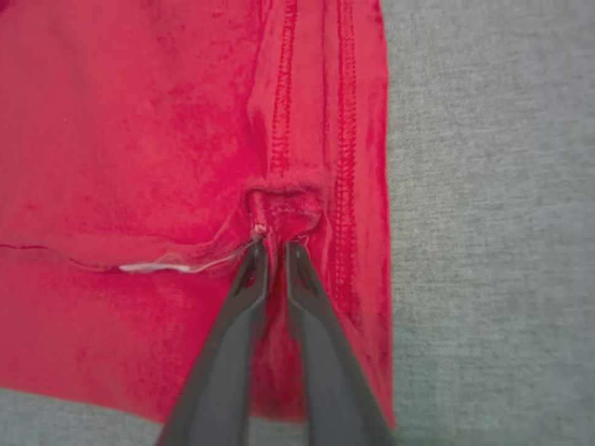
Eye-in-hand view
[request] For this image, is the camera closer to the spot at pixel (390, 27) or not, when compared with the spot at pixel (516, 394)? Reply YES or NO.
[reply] NO
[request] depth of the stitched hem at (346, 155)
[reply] approx. 10.8 centimetres
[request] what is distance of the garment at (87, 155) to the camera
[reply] approx. 12.6 centimetres
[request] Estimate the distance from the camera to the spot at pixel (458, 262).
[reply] approx. 9.8 centimetres
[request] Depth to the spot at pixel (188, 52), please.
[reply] approx. 12.7 centimetres
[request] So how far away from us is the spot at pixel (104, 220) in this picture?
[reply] approx. 11.7 centimetres
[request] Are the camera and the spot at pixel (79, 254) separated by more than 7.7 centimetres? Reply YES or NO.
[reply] YES
